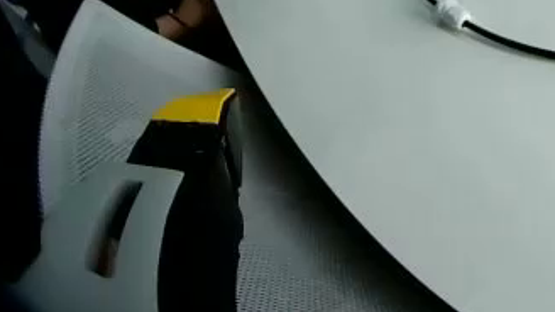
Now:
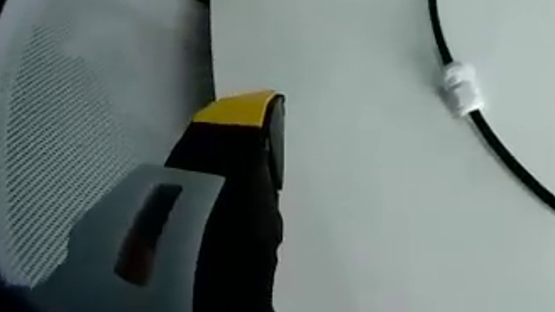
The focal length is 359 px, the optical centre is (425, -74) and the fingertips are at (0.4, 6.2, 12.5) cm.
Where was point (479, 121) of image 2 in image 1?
[472, 26]
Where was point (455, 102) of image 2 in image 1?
[450, 22]
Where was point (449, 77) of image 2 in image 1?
[440, 10]
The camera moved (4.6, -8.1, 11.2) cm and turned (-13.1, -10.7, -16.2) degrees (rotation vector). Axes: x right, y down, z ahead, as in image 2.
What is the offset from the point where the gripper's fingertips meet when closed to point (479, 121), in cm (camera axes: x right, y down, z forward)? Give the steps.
In image 1: (472, 26)
Lens distortion: too large to triangulate
Estimated depth: about 18.6 cm
Right of the camera: about 3.1 cm
Down from the camera: about 11.3 cm
From the fingertips = (right, down, depth) - fingertips = (3.1, 11.3, 18.6) - (0.4, 6.2, 12.5) = (2.7, 5.1, 6.1) cm
Between the fingers? no
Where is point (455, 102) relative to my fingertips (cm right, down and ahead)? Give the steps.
In image 1: (450, 22)
Lens distortion: too large to triangulate
Estimated depth: about 19.7 cm
Right of the camera: about 1.7 cm
Down from the camera: about 10.5 cm
From the fingertips = (right, down, depth) - fingertips = (1.7, 10.5, 19.7) - (0.4, 6.2, 12.5) = (1.3, 4.3, 7.2) cm
Between the fingers? no
